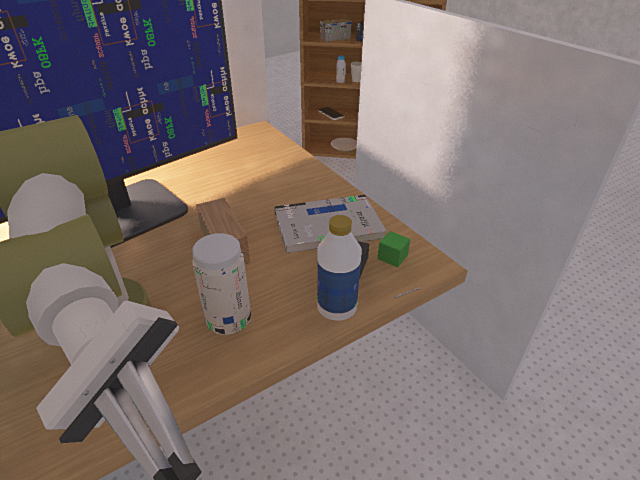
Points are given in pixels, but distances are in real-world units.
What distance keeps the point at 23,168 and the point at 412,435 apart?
44.44 inches

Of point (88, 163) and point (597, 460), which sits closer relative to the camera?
point (88, 163)

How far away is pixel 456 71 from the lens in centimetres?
105.7

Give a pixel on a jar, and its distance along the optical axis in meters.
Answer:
(222, 283), 0.581 meters

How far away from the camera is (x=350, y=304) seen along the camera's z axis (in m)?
0.658

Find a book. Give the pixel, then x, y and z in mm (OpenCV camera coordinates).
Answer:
(315, 216), at (-8, -44, 852)

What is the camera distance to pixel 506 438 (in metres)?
1.225

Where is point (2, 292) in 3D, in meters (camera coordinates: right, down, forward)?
(-0.283, 0.047, 0.402)

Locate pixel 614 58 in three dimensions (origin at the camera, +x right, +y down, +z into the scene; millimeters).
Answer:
(503, -310, 770)

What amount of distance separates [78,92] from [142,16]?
161 mm

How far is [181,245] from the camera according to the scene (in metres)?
0.808

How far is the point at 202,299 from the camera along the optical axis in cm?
61.3

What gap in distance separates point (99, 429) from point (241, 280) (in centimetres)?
24.2

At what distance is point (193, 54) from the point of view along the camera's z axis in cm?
82.4

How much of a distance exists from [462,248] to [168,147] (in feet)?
2.639

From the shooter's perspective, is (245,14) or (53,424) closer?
(53,424)

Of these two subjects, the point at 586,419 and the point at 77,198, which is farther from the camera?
the point at 586,419

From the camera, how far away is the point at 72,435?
37.5 cm

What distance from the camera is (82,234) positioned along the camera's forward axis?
44.1cm
